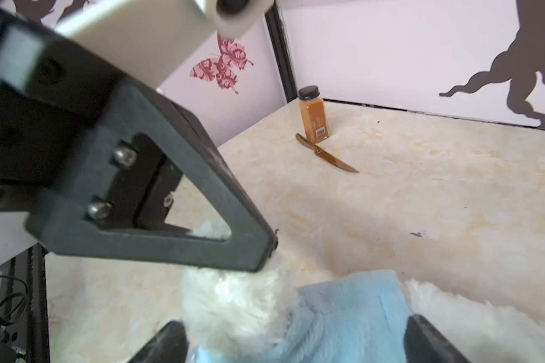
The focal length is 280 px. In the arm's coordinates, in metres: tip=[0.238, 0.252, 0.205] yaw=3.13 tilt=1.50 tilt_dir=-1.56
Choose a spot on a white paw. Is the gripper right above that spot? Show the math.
White paw: at (236, 306)
Spot straight below the gripper: below the picture
Offset right in the picture ≈ -0.020 m
Offset up in the picture ≈ 0.009 m
Picture right, in the arm's axes = (cos(yaw), sin(yaw)) = (cos(3.13), sin(3.13)) = (-1.000, 0.012)
Picture up, in the arm's axes = (-sin(yaw), cos(yaw)) = (-0.012, -1.000)
Move = offset right × picture right + offset up × picture up = -0.020 × (-1.000, 0.012) + 0.009 × (-0.012, -1.000) = (0.020, -0.009) m
Target = tip + move = (0.238, 0.252) + (0.020, -0.009) = (0.258, 0.243) m
Distance to move = √(0.020² + (-0.009)²) = 0.022 m
Lined up (within 0.02 m)? 0.022 ≥ 0.02, so no
